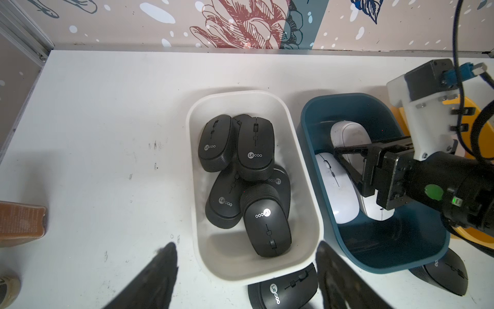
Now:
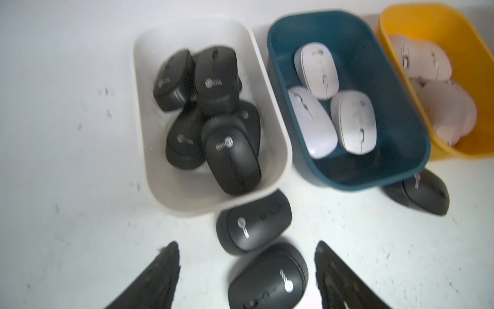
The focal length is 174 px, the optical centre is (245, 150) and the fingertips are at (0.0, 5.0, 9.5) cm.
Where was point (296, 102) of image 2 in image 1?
[324, 169]
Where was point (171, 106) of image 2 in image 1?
[215, 168]
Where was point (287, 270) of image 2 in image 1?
out of view
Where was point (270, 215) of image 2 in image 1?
[298, 282]
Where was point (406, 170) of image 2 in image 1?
[427, 254]
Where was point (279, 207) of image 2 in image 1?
[307, 274]
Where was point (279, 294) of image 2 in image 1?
out of view
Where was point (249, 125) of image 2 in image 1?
[281, 189]
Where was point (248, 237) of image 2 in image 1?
[278, 303]
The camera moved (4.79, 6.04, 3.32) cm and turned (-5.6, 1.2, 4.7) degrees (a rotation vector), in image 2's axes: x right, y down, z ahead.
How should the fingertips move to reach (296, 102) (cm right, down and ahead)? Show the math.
In image 1: (324, 169)
Lens distortion: small, but non-square pixels can throw off triangulation
Estimated depth ≈ 26.0 cm
Right of the camera ≈ 7.6 cm
Down from the camera ≈ -6.7 cm
Offset = (right, down, depth) − fingertips = (7.6, -6.7, 26.0) − (0.0, 5.0, 9.5) = (7.6, -11.7, 16.5) cm
Between the fingers? no
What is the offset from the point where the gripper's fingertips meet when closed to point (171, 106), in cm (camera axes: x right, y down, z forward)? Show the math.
In image 1: (215, 168)
Lens distortion: small, but non-square pixels can throw off triangulation
Estimated depth ≈ 24.0 cm
Right of the camera ≈ -10.2 cm
Down from the camera ≈ -5.8 cm
Offset = (right, down, depth) − fingertips = (-10.2, -5.8, 24.0) − (0.0, 5.0, 9.5) = (-10.2, -10.8, 14.5) cm
Between the fingers? no
